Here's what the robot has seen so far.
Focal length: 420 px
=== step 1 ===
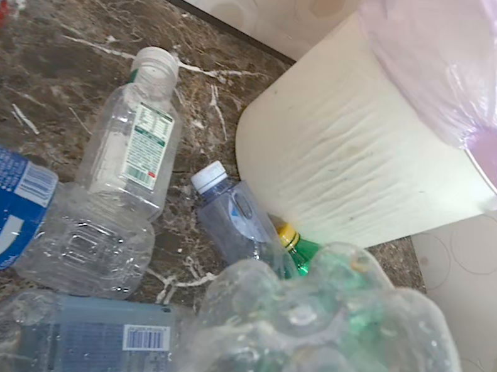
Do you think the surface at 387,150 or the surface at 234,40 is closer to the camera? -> the surface at 387,150
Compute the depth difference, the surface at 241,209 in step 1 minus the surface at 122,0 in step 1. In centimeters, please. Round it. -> -6 centimetres
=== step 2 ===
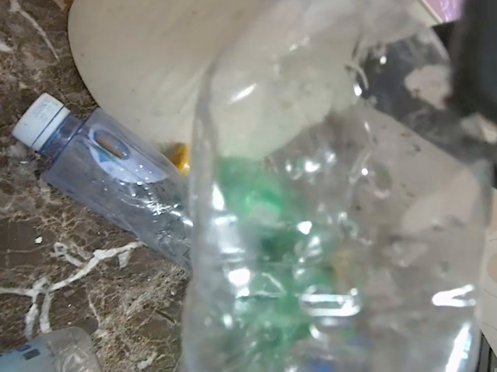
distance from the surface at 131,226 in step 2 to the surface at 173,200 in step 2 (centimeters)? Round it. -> 3 centimetres
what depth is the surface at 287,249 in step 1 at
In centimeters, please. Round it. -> 44 centimetres
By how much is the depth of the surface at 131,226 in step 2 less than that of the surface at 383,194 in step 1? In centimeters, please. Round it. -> 8 centimetres
